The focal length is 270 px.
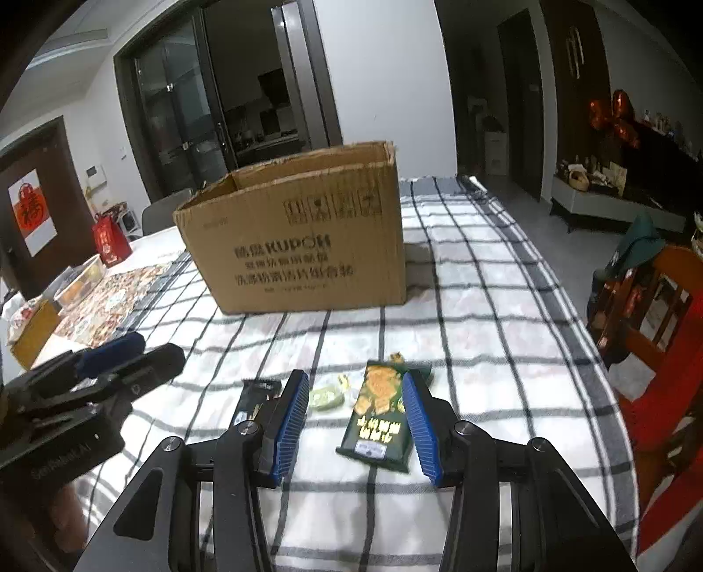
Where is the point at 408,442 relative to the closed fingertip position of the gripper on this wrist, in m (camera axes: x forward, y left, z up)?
(0.036, -0.035, -0.058)

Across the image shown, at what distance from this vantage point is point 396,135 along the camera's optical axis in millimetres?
1183

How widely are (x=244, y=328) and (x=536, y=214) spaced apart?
2498 mm

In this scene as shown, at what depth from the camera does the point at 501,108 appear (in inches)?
90.91

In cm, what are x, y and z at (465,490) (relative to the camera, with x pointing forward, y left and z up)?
(5.2, -2.8, -4.7)

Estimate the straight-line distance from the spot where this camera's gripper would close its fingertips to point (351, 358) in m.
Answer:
0.116

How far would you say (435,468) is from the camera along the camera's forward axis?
0.066m

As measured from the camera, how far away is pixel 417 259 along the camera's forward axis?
34.7 cm

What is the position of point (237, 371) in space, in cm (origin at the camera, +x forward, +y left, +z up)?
(25.1, 11.9, -7.0)

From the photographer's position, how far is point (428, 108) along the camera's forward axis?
1.060m

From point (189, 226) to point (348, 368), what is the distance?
0.215m

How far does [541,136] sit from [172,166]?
319.3 cm

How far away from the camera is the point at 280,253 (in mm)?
250

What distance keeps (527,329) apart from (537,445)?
198mm

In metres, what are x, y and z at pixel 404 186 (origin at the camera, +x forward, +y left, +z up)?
(0.596, -0.115, 0.276)

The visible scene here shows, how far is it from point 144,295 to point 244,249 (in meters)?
0.374

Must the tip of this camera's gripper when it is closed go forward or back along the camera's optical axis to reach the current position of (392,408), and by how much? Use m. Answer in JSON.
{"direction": "forward", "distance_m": 0.054}

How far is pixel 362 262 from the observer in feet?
0.814

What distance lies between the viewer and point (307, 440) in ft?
0.615

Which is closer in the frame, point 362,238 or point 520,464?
point 520,464

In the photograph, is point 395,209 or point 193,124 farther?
point 193,124

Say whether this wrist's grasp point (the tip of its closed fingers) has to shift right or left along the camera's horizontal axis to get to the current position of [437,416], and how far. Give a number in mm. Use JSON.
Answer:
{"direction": "right", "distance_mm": 28}

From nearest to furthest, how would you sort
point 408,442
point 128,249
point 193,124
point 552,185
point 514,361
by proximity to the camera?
point 408,442 → point 514,361 → point 128,249 → point 193,124 → point 552,185

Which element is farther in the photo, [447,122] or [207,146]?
[207,146]

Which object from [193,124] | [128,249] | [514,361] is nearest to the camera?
[514,361]

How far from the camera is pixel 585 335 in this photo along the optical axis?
0.648 ft

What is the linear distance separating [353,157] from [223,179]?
182 mm
